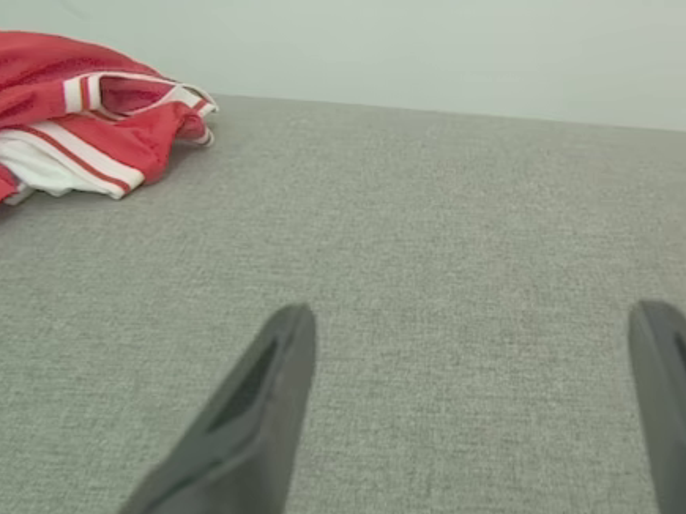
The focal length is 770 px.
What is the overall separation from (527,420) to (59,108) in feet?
0.887

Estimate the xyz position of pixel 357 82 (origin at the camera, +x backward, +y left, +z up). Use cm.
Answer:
(-69.0, -1.4, 15.3)

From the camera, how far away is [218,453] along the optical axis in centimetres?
8.3

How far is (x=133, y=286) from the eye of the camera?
0.319m

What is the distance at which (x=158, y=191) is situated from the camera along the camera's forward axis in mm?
388

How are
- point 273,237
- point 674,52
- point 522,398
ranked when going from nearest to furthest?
point 522,398 → point 273,237 → point 674,52

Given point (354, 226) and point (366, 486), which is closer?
point (366, 486)

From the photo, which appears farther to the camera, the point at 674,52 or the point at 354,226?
the point at 674,52

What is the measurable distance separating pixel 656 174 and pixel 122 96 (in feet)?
0.945

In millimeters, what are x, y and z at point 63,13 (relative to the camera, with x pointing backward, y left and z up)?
(-703, 234, 206)

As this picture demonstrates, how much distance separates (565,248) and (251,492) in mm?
269

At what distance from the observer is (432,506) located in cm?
22.2

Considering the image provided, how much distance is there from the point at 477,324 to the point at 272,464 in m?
0.208

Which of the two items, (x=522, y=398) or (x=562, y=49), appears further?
(x=562, y=49)

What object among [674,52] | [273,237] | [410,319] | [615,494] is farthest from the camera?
[674,52]

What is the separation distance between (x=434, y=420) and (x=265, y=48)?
20.00 inches

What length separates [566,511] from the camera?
0.217 metres

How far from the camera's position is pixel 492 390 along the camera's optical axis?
0.257m

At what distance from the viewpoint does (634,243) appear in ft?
1.085

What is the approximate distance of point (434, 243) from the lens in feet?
1.098

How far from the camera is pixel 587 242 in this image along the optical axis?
13.14 inches

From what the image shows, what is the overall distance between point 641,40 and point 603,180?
304 millimetres

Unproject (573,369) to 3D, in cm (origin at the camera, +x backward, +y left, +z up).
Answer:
(-26.2, -8.2, -4.0)
